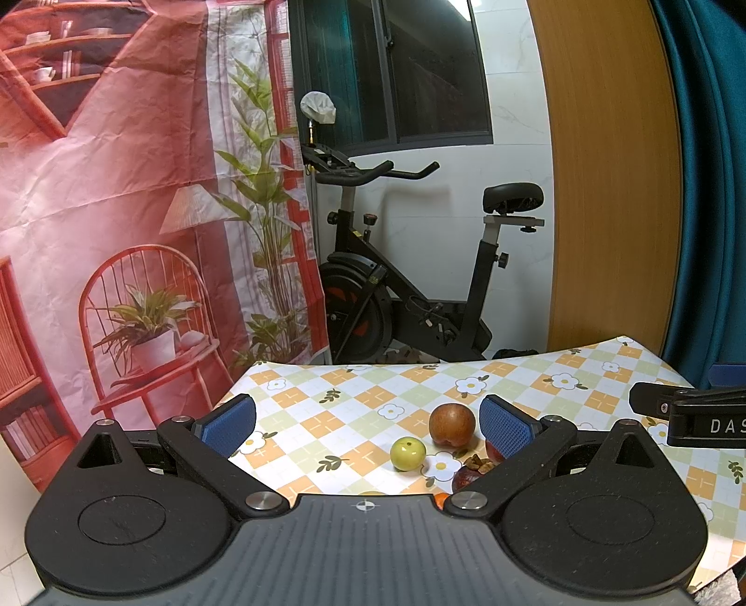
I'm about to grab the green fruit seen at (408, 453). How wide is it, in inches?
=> about 1.8 in
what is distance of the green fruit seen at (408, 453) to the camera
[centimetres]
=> about 41.0 cm
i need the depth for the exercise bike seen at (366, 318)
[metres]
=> about 1.413 m
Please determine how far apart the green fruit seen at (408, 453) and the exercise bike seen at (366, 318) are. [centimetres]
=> about 101.7 cm
